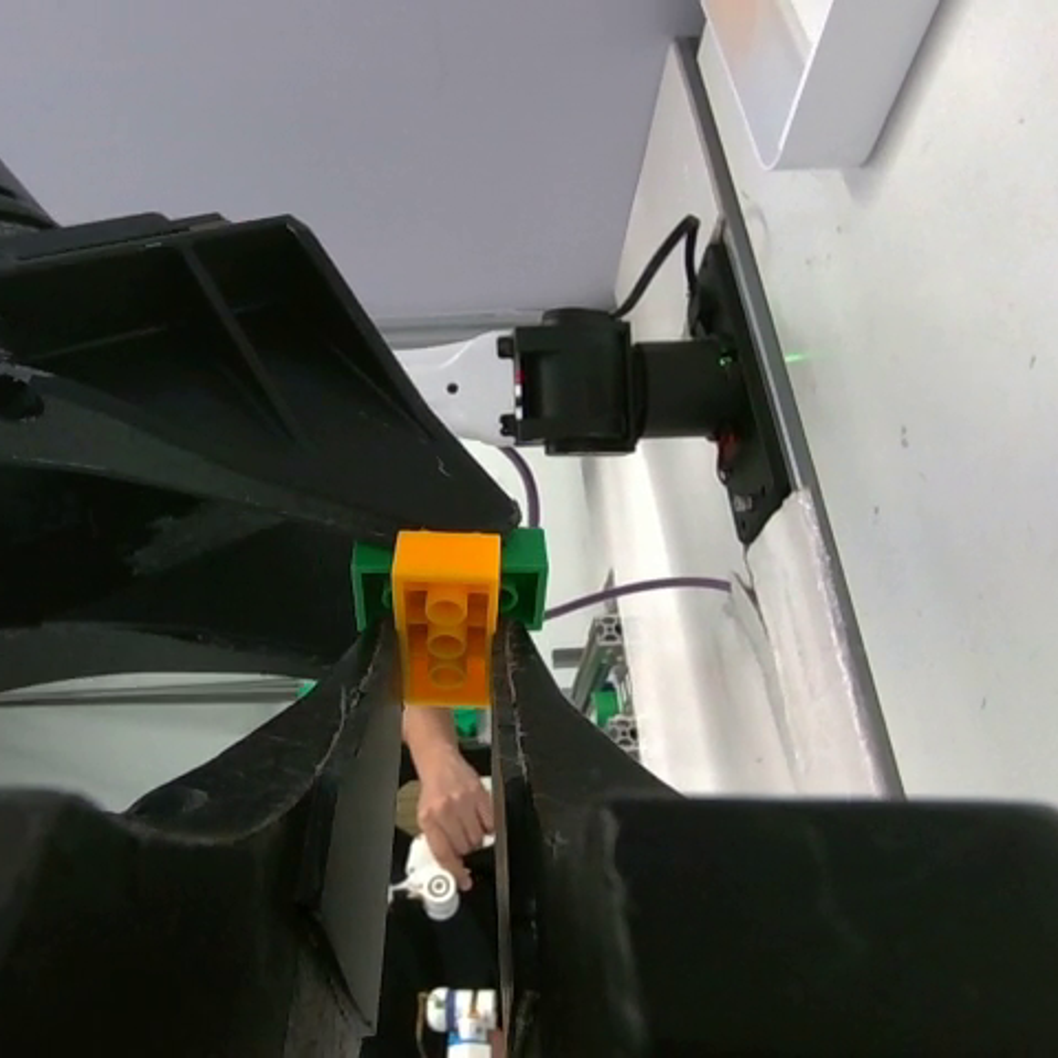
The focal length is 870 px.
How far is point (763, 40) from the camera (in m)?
0.45
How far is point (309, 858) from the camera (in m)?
0.06
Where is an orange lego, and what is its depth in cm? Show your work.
Position in the image: (448, 624)
Opposite edges: (396, 617), (497, 622)
Apparent span = sqrt((497 - 396)^2 + (622 - 617)^2) = 101 px
Real span: about 1.6 cm
Depth = focal length * real span / apparent span = 870 * 1.6 / 101 = 13.8 cm
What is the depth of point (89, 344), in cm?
15.6
